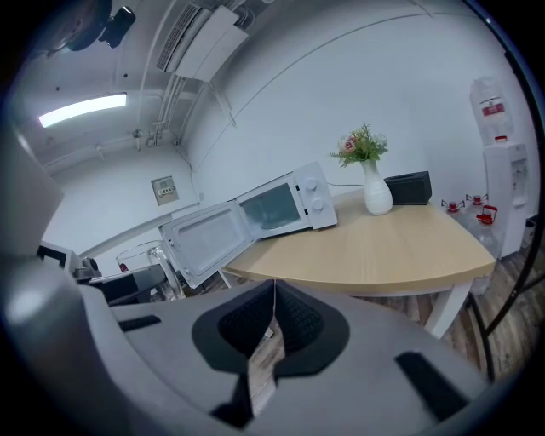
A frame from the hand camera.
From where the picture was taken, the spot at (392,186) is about 14.9 inches away.
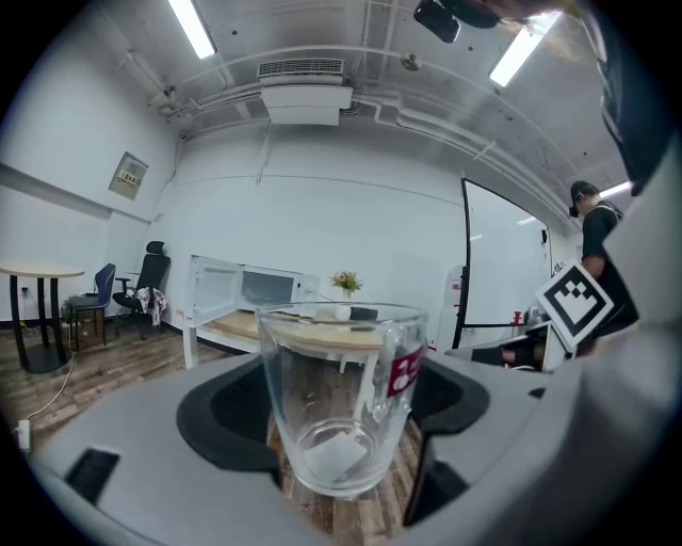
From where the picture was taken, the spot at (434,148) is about 72.9 inches away.
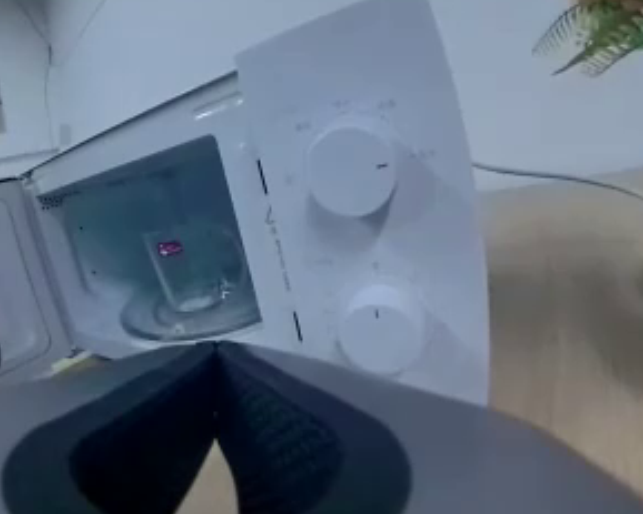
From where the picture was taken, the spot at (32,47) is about 68.8 inches away.
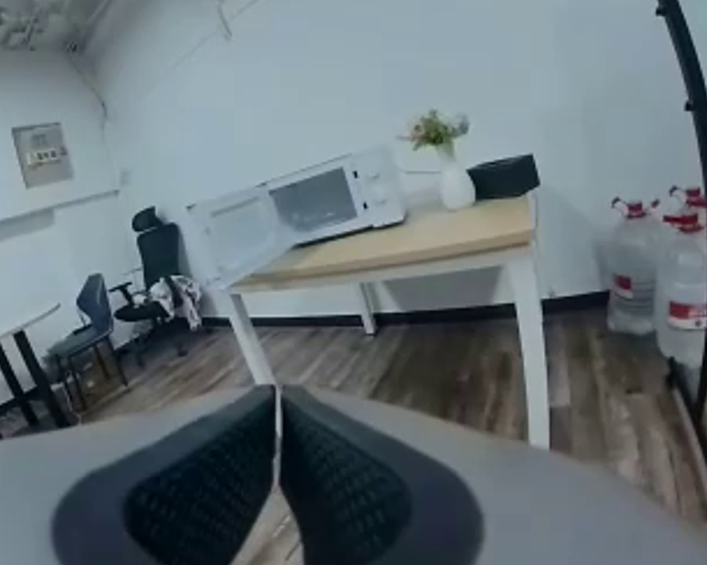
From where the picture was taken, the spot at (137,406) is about 77.9 inches away.
